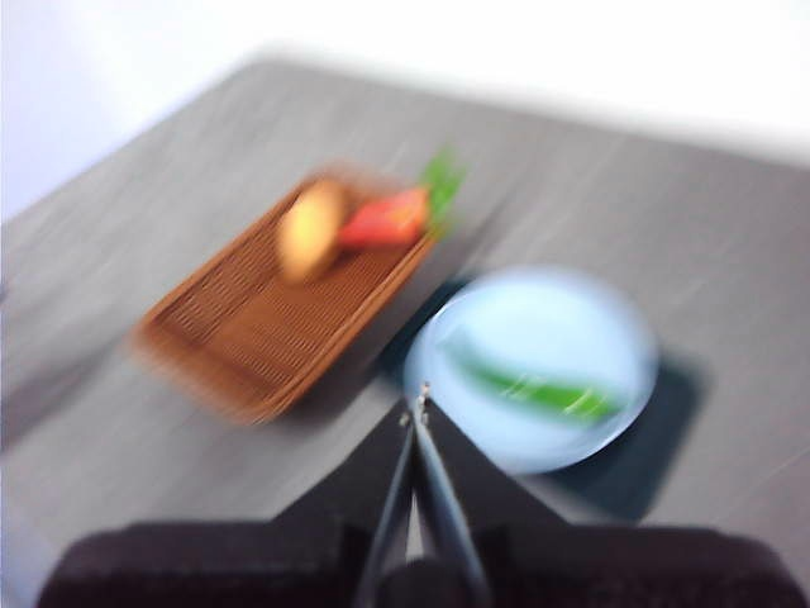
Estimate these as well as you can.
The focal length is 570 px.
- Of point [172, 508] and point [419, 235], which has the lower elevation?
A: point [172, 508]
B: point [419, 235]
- A
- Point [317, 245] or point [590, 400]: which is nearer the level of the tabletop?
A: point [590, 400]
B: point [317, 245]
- A
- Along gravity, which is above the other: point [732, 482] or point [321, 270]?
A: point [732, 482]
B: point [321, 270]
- B
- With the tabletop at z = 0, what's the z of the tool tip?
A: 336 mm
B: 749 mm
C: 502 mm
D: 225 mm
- A
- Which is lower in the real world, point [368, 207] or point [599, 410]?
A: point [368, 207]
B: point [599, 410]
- B
